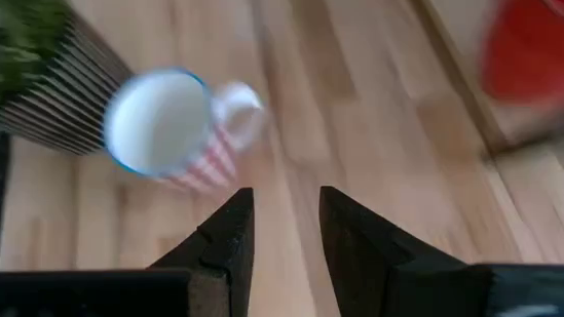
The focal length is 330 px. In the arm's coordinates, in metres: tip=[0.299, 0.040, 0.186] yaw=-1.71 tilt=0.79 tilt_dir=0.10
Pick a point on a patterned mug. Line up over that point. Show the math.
Patterned mug: pixel (170, 129)
Where the gripper would land: (323, 254)
Error right in the picture ≈ -0.115 m
Error up in the picture ≈ 0.094 m
Picture right, in the arm's axes = (cos(yaw), sin(yaw)) = (cos(-1.71), sin(-1.71)) = (-0.139, -0.990)
Picture up, in the arm's axes = (-sin(yaw), cos(yaw)) = (0.990, -0.139)
Move = error right × picture right + error up × picture up = -0.115 × (-0.139, -0.990) + 0.094 × (0.990, -0.139) = (0.109, 0.101) m
Target = tip + move = (0.299, 0.040) + (0.109, 0.101) = (0.408, 0.141) m
Distance to move = √(0.109² + 0.101²) = 0.149 m
Lined up already (within 0.02 m)? 0.149 ≥ 0.02, so no
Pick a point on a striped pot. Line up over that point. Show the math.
Striped pot: pixel (57, 97)
Where the gripper would land: (323, 254)
Error right in the picture ≈ -0.211 m
Error up in the picture ≈ 0.122 m
Picture right, in the arm's axes = (cos(yaw), sin(yaw)) = (cos(-1.71), sin(-1.71)) = (-0.139, -0.990)
Picture up, in the arm's axes = (-sin(yaw), cos(yaw)) = (0.990, -0.139)
Move = error right × picture right + error up × picture up = -0.211 × (-0.139, -0.990) + 0.122 × (0.990, -0.139) = (0.150, 0.192) m
Target = tip + move = (0.299, 0.040) + (0.150, 0.192) = (0.449, 0.232) m
Distance to move = √(0.150² + 0.192²) = 0.244 m
Lined up already (within 0.02 m)? 0.244 ≥ 0.02, so no
